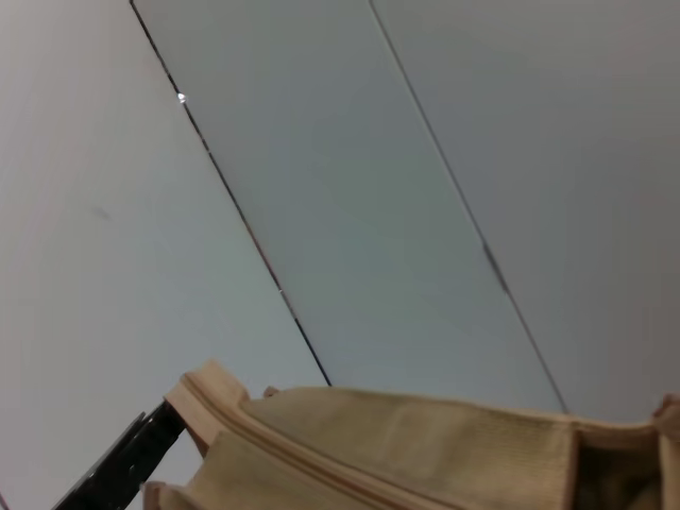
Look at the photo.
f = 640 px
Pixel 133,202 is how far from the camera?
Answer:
about 31.4 in
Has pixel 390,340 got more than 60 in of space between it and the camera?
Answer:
no
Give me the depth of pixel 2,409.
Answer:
about 28.0 in
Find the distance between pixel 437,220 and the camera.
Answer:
about 26.6 in
